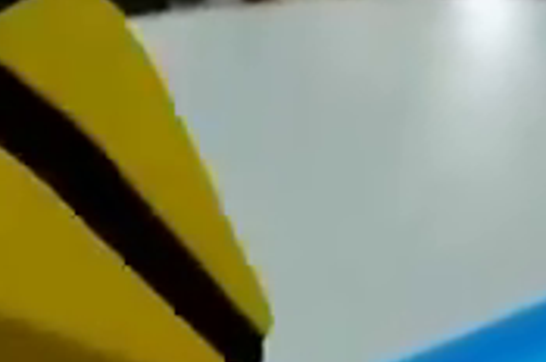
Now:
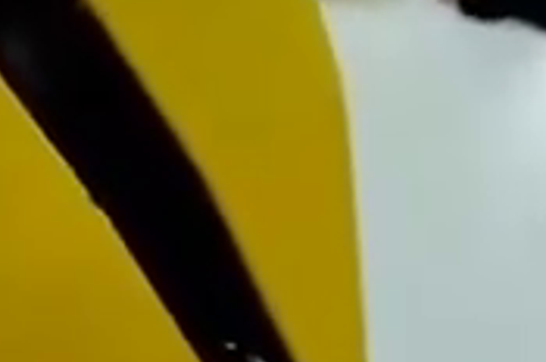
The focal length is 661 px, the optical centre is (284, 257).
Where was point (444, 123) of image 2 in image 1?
[455, 85]
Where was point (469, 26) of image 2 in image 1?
out of view
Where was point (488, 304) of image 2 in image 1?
out of view
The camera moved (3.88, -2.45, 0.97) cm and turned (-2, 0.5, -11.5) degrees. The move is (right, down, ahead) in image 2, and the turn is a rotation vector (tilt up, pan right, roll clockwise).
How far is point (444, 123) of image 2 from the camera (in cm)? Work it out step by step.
Match in image 1: (455, 85)
Lens distortion: too large to triangulate
Depth ≈ 53.0 cm
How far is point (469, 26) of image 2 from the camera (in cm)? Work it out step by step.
Match in image 1: out of view, so can't triangulate
Depth ≈ 82.6 cm
